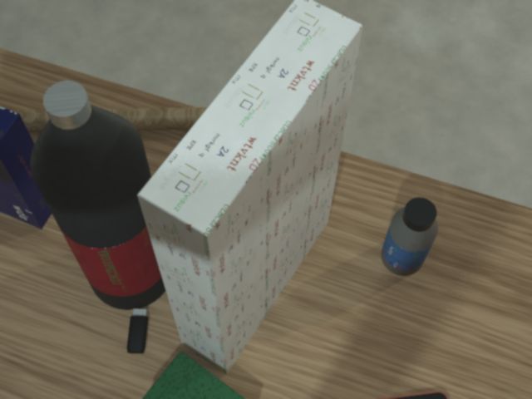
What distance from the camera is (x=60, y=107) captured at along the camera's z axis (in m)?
0.535

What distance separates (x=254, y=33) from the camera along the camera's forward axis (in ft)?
5.852

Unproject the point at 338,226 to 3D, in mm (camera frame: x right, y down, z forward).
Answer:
(78, 29, 839)

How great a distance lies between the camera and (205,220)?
0.481 m

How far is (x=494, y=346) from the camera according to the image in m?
0.780

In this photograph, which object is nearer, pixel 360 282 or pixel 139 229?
pixel 139 229

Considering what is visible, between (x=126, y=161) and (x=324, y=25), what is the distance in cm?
17.8

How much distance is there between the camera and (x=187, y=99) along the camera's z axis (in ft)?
5.578

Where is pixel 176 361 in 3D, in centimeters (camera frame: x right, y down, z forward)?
(-8.4, 15.2, 73.5)

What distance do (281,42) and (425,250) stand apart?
0.306 m

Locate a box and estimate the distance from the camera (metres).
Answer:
[253, 181], 0.506 metres

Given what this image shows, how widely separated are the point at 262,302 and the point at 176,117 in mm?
250

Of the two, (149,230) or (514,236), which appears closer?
(149,230)

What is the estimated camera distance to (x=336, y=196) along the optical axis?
856mm

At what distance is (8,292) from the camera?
803mm

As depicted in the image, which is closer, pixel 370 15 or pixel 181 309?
pixel 181 309

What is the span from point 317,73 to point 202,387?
336 mm

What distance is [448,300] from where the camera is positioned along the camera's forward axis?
0.802 meters
